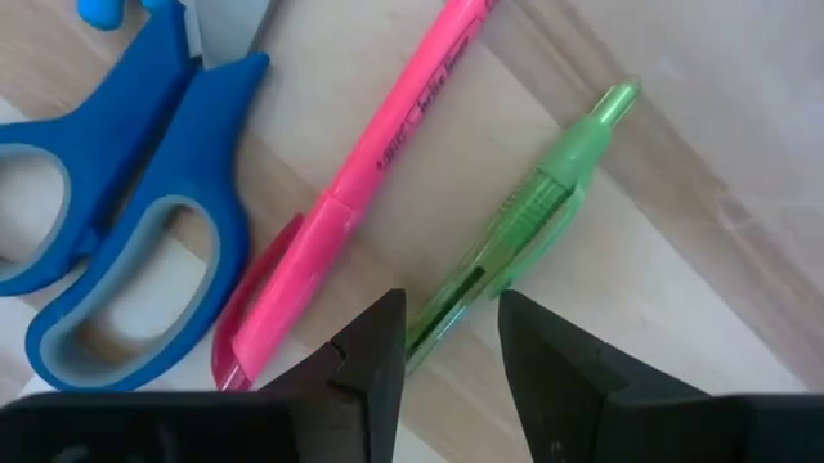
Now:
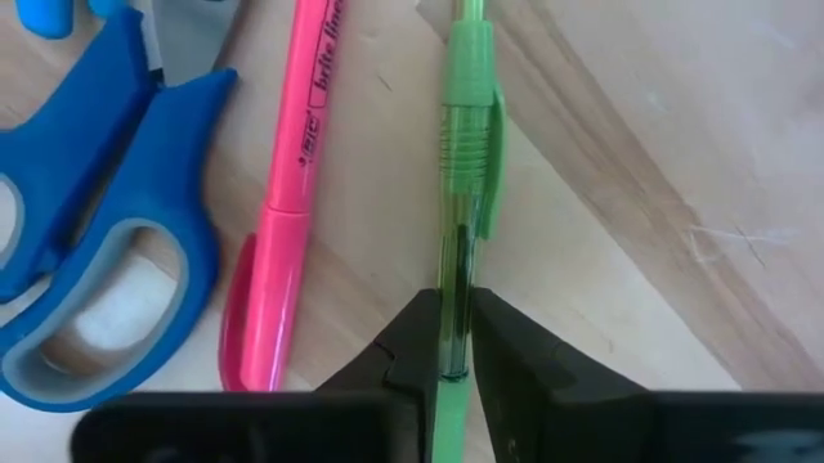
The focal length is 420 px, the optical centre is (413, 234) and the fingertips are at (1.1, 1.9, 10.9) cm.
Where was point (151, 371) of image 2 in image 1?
[174, 359]
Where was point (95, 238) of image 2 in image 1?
[134, 216]
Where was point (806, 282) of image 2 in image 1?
out of view
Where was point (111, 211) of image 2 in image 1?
[149, 190]
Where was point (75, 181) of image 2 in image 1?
[117, 162]
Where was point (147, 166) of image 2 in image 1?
[185, 146]
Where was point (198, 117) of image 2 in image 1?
[234, 99]
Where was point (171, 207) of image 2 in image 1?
[206, 188]
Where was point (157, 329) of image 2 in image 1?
[186, 310]
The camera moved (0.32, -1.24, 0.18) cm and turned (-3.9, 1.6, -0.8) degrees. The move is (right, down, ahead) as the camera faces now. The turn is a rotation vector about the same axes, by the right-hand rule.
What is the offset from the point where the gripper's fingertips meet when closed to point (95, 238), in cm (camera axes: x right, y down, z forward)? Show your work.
In image 1: (134, 216)
Lens distortion: small
Without the rotation = (134, 216) rotated by (3.9, -1.6, 0.8) degrees = (116, 183)
Parallax in y = 183 - 238 = -55 px
Pixels from centre = 183 - 234 = -51 px
Depth = (focal length * move down - pixels from centre * move ahead) / parallax = (420 * (-1.24) - (-51) * 0.18) / (-55) = (-520.8 - (-9.18)) / (-55) = -511.62 / (-55) = 9.3 cm
Right of the camera = (x - centre x) * depth / focal length = (95 - 413) * 9.3 / 420 = -7.0 cm
Down from the camera = (y - centre y) * depth / focal length = (238 - 234) * 9.3 / 420 = 0.1 cm
From the fingertips = (right, down, depth) - fingertips = (-7.0, 0.1, 9.3) - (1.1, 1.9, 10.9) = (-8.1, -1.8, -1.6) cm
Between the fingers? no
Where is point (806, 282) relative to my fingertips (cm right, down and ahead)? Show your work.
In image 1: out of view, so can't triangulate
Estimated depth ≈ 11.3 cm
Right of the camera = (x - centre x) * depth / focal length = (806 - 413) * 11.3 / 420 = 10.6 cm
Down from the camera = (y - centre y) * depth / focal length = (282 - 234) * 11.3 / 420 = 1.3 cm
From the fingertips = (right, down, depth) - fingertips = (10.6, 1.3, 11.3) - (1.1, 1.9, 10.9) = (9.5, -0.6, 0.4) cm
Between the fingers? no
